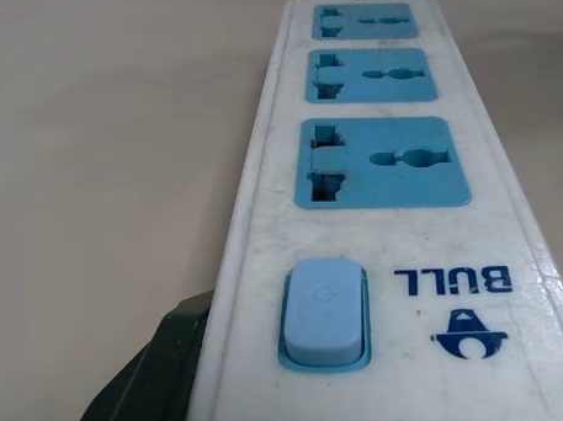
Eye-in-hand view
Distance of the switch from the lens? 6.7 centimeters
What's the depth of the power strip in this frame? 6.5 centimeters
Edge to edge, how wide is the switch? 1.1 centimeters
